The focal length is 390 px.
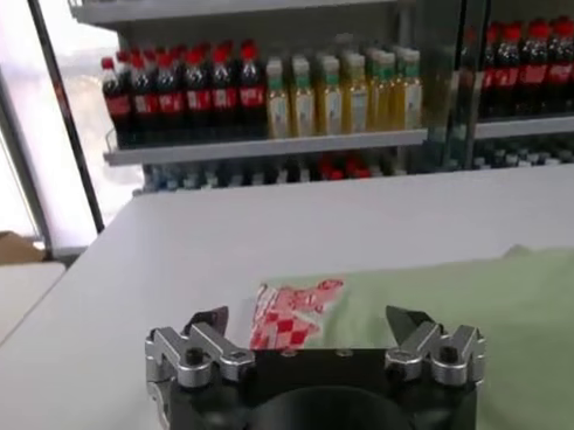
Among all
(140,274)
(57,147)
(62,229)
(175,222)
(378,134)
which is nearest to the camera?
(140,274)

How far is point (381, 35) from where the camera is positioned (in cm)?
131.2

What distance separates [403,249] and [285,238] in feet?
0.408

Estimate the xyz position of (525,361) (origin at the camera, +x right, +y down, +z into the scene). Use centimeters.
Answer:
(16.0, 9.8, 25.5)

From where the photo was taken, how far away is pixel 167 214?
1.623 ft

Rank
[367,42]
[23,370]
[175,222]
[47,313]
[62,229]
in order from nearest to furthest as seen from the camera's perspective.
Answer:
[23,370]
[47,313]
[175,222]
[367,42]
[62,229]

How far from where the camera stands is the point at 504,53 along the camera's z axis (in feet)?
3.339

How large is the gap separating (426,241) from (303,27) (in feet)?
3.552

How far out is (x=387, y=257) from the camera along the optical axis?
0.379 metres

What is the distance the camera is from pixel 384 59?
3.330ft

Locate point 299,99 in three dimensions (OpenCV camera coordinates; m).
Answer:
(0.034, -0.306, 1.034)

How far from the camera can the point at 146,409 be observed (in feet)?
0.791

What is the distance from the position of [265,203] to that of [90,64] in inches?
53.18

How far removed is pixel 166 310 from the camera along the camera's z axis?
327mm

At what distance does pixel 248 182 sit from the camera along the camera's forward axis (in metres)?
1.236

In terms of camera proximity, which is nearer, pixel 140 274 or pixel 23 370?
pixel 23 370

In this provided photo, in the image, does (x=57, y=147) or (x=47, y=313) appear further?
(x=57, y=147)

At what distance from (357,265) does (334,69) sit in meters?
0.780

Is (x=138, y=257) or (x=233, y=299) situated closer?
(x=233, y=299)

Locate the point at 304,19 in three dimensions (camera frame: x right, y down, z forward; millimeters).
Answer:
(57, -635, 1259)

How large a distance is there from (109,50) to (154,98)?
2.070 ft

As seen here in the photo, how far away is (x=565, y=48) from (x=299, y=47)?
2.461ft

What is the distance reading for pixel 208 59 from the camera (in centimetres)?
102.9
